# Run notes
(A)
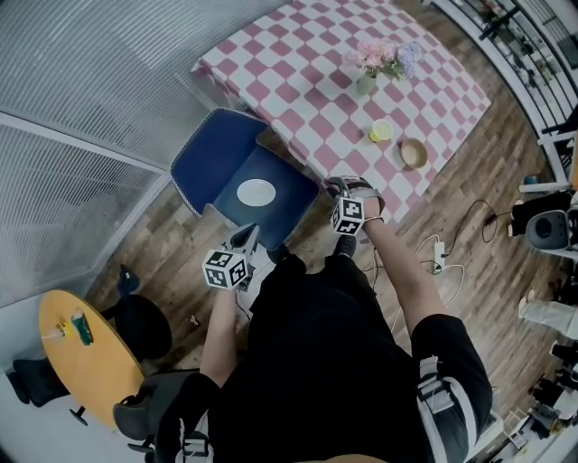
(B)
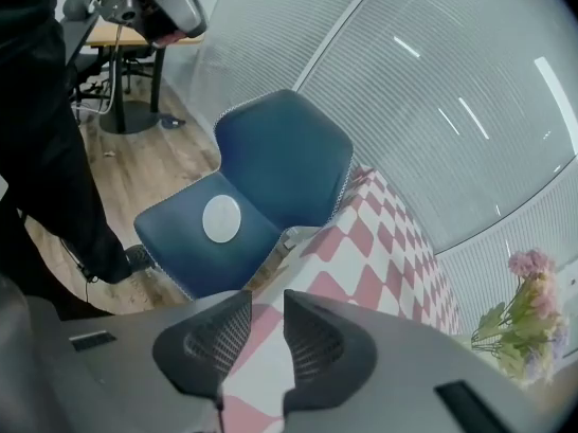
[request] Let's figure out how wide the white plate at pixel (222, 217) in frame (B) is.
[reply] 13.2 centimetres
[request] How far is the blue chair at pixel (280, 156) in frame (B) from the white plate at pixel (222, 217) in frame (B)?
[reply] 28.0 centimetres
